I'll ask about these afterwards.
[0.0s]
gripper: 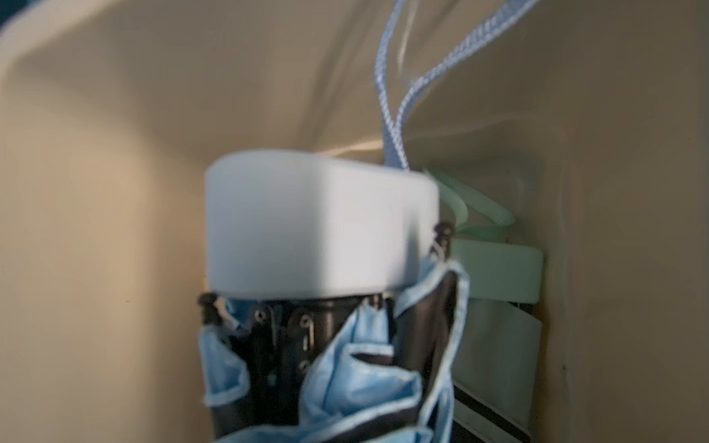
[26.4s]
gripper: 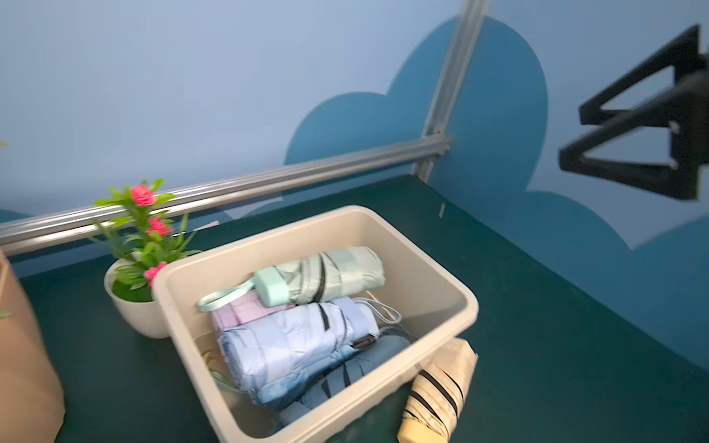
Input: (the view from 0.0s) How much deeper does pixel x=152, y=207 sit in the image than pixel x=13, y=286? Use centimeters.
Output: It's 4.2 cm farther away.
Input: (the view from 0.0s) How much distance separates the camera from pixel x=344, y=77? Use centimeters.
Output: It's 12.1 cm away.
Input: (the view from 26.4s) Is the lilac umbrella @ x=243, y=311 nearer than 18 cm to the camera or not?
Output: no
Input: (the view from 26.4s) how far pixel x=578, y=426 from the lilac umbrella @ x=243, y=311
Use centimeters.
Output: I'd say 44.2 cm.
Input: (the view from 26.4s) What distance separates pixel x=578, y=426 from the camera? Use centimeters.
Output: Approximately 42.8 cm.
